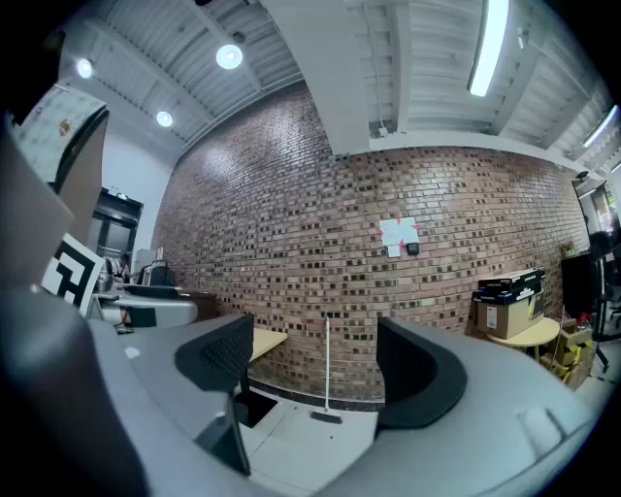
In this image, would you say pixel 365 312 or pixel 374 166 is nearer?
pixel 365 312

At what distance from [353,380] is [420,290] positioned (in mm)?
911

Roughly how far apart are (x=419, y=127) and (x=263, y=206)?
1.987 meters

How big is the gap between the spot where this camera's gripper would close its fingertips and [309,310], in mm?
1200

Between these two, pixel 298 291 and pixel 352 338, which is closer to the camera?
pixel 352 338

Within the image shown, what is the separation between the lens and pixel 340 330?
3.572ft

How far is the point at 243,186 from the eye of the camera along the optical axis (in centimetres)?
178.4

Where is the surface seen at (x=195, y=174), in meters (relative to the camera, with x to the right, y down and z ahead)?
(-2.592, -1.610, 2.507)

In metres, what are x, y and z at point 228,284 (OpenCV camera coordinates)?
(-1.001, 0.436, 1.556)

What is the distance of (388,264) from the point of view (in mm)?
1070

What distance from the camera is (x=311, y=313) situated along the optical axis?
1.191m

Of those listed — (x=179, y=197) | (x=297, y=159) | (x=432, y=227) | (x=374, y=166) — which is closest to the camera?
(x=432, y=227)

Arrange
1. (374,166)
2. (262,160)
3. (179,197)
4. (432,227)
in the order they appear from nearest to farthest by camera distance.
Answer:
(432,227) → (374,166) → (262,160) → (179,197)

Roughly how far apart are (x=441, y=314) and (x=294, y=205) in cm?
160.7

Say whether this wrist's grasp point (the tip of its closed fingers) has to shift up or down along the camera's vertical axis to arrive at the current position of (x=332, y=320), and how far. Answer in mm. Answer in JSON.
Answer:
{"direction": "down", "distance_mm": 545}

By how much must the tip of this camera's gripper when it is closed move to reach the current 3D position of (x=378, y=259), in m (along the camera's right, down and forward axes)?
(0.518, 0.041, 0.994)

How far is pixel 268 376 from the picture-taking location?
118.9 centimetres

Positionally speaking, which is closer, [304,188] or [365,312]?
[365,312]

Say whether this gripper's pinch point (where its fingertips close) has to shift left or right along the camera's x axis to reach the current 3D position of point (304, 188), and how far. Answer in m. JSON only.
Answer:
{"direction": "left", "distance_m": 0.093}

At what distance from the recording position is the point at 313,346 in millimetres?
1126

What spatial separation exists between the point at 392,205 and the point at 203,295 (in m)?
2.032

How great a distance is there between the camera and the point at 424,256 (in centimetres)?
98.6

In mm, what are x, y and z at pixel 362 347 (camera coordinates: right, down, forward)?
(384, 796, 1004)

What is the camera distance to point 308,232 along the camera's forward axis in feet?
4.403

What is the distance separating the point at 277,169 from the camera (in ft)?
5.367

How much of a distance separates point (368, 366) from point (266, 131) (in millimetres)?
3197

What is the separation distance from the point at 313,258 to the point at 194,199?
264.6cm
